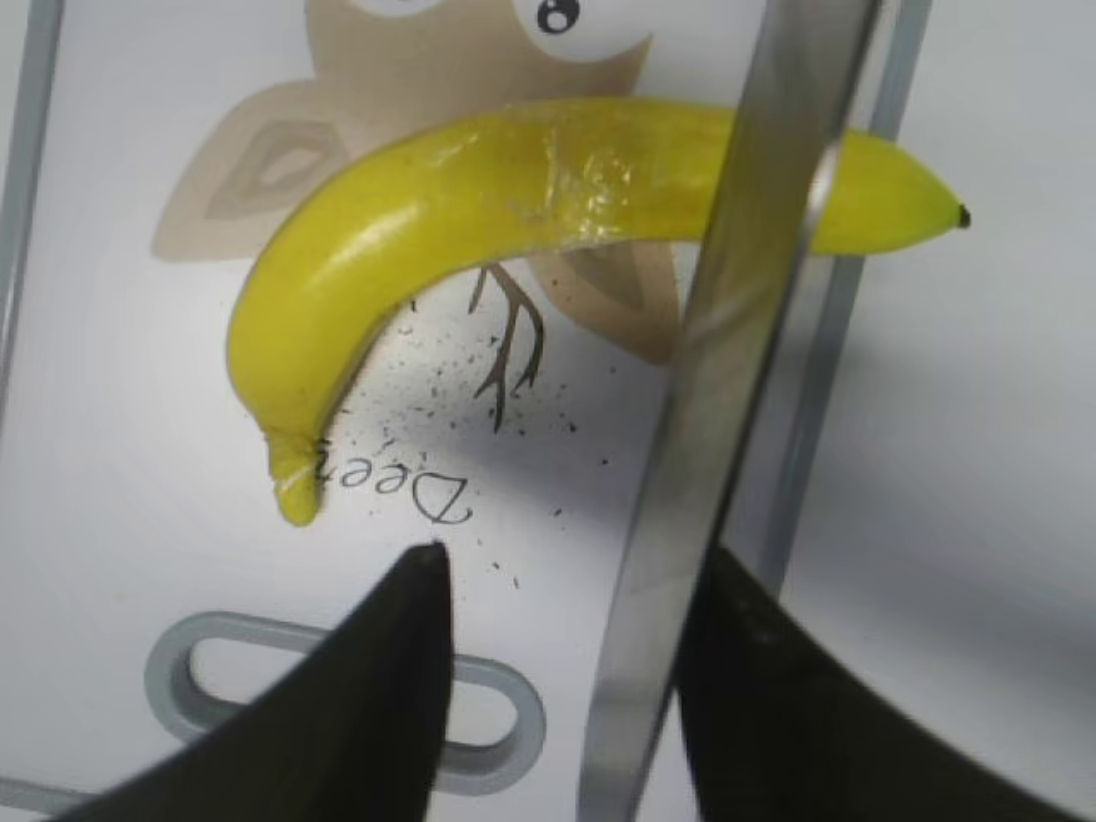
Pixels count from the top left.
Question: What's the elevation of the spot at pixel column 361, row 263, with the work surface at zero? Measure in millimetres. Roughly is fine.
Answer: 33 mm

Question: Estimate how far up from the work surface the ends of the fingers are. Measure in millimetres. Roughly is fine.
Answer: 119 mm

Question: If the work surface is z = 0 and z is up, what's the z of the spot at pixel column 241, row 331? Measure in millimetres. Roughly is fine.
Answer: 30 mm

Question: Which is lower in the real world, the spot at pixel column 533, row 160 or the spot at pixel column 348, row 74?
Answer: the spot at pixel column 348, row 74

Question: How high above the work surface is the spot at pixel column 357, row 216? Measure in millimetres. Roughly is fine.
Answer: 33 mm

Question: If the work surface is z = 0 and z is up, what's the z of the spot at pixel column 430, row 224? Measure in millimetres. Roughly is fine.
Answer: 33 mm

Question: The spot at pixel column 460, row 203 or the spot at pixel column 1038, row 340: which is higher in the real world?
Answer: the spot at pixel column 460, row 203

